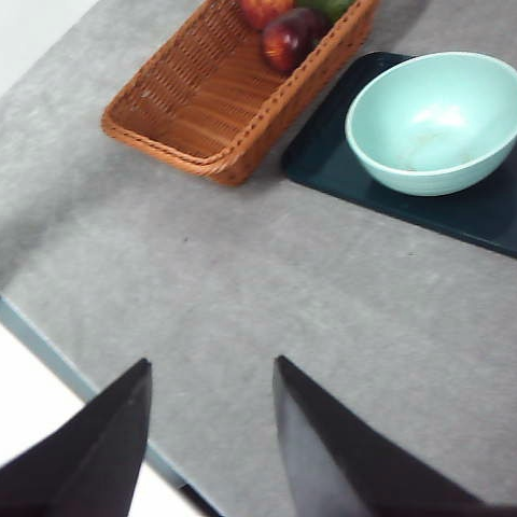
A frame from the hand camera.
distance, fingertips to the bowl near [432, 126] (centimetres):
36
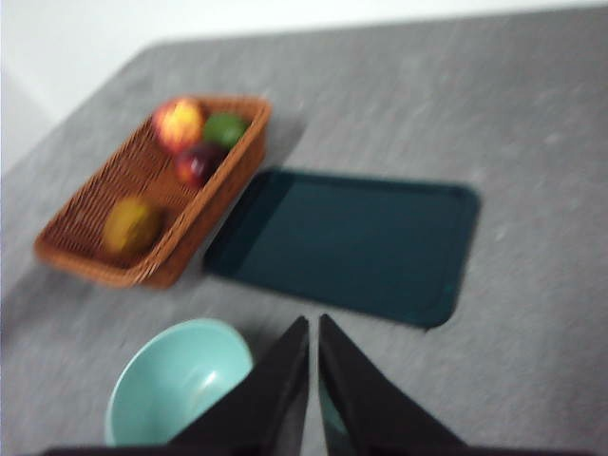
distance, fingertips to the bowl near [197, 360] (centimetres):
29
